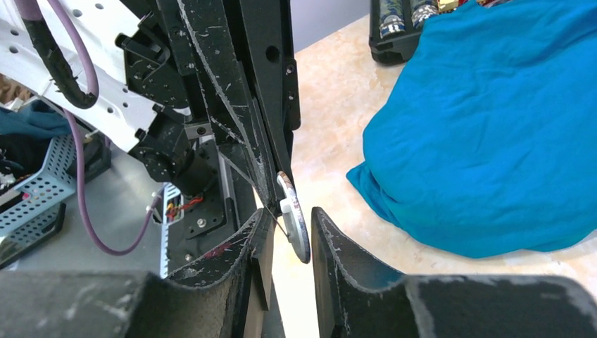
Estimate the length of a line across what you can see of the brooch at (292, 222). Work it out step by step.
True size ≈ 4.2 cm
Opposite edges: (280, 171), (303, 263)
Size in pixels = √((303 − 280)² + (263 − 171)²) = 95 px
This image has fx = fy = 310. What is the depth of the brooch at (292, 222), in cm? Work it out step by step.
Depth = focal length × true size / size in pixels = 310 × 4.2 / 95 = 13.7 cm
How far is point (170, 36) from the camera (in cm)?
16.1
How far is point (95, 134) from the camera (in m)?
0.709
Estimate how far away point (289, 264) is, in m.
0.382
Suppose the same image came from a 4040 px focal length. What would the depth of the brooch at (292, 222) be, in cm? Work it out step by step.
Depth = focal length × true size / size in pixels = 4040 × 4.2 / 95 = 178.6 cm
